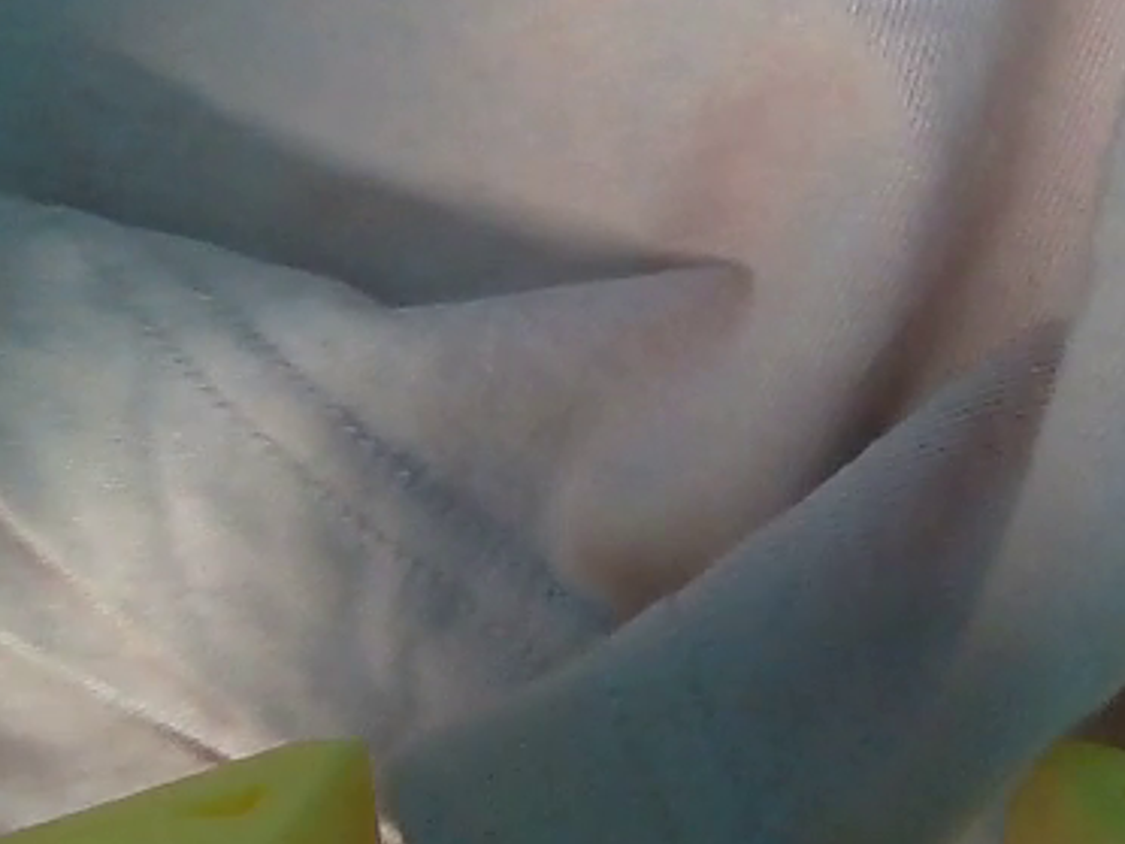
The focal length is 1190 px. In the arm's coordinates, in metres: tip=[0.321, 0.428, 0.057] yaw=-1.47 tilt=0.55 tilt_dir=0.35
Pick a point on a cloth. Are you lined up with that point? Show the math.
Cloth: pixel (681, 225)
Going straight down, the gripper lands at: (687, 799)
Error right in the picture ~ -0.005 m
Error up in the picture ~ 0.052 m
Picture right, in the arm's axes = (cos(yaw), sin(yaw)) = (cos(-1.47), sin(-1.47)) = (0.101, -0.995)
Picture up, in the arm's axes = (-sin(yaw), cos(yaw)) = (0.995, 0.101)
Move = error right * picture right + error up * picture up = -0.005 * (0.101, -0.995) + 0.052 * (0.995, 0.101) = (0.051, 0.010) m
Target = tip + move = (0.321, 0.428) + (0.051, 0.010) = (0.372, 0.438) m
Distance to move = sqrt(0.051**2 + 0.010**2) = 0.052 m
Lined up (within 0.02 m)? 0.052 >= 0.02, so no
